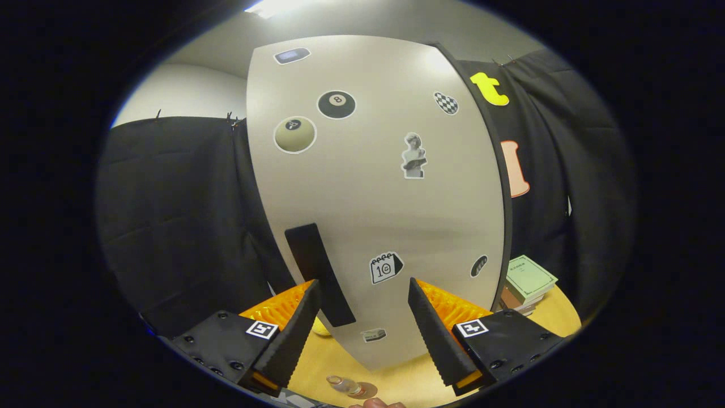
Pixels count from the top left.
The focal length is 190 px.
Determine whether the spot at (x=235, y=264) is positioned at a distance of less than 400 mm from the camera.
No.
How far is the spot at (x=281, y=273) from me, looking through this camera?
Approx. 972 mm.
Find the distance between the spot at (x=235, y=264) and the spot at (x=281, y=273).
Approx. 302 mm.
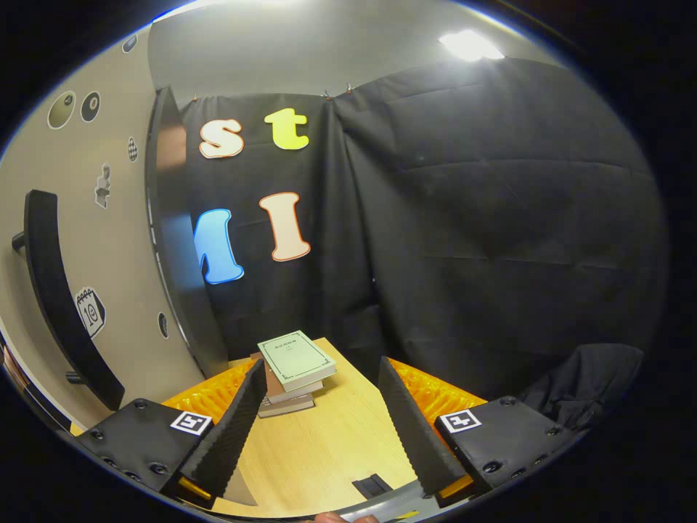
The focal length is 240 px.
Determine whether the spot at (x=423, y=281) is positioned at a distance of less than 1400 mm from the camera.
Yes.
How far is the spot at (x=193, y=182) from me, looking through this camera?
Approx. 620 mm.
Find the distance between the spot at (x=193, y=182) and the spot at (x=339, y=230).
Approx. 583 mm.
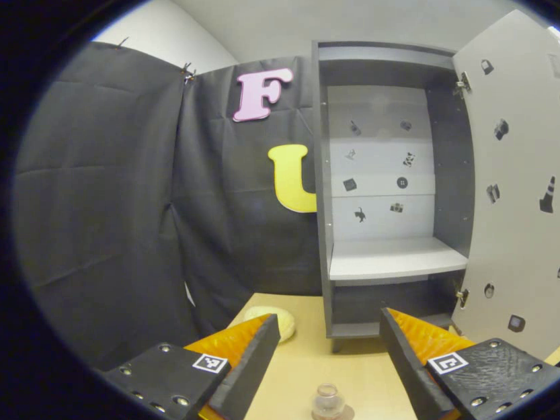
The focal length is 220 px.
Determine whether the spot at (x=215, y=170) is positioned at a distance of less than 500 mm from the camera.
No.
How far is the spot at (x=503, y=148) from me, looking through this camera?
Approx. 214 mm.
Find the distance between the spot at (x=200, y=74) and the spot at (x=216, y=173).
Approx. 782 mm.
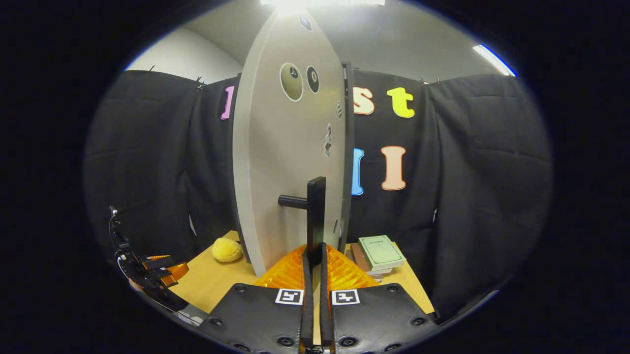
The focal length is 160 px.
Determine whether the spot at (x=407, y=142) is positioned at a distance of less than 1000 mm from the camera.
Yes.
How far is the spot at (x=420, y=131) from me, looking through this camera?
Approx. 783 mm.
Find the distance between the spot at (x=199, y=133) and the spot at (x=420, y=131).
Approx. 1547 mm.
